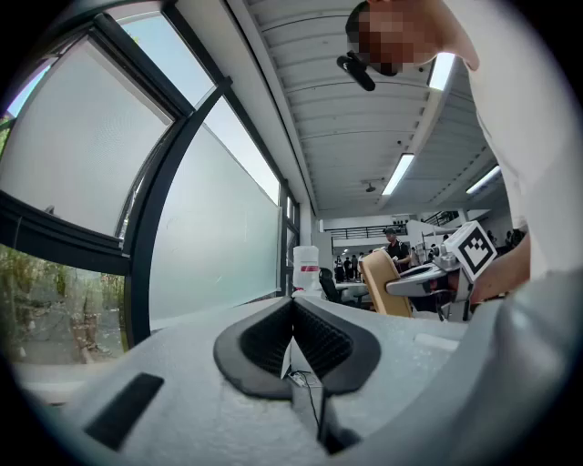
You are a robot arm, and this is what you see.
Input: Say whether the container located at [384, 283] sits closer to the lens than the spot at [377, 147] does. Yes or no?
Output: Yes
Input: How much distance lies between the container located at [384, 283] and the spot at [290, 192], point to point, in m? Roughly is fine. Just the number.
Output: 2.70
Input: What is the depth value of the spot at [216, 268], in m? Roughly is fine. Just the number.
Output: 0.87
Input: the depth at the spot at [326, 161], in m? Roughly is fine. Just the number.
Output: 2.33
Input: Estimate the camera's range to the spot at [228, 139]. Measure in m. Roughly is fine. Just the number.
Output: 1.02
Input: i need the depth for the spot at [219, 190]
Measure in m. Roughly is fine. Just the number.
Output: 0.93
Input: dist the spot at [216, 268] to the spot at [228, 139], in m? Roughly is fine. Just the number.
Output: 1.09
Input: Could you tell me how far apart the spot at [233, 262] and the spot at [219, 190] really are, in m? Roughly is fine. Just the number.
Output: 0.58
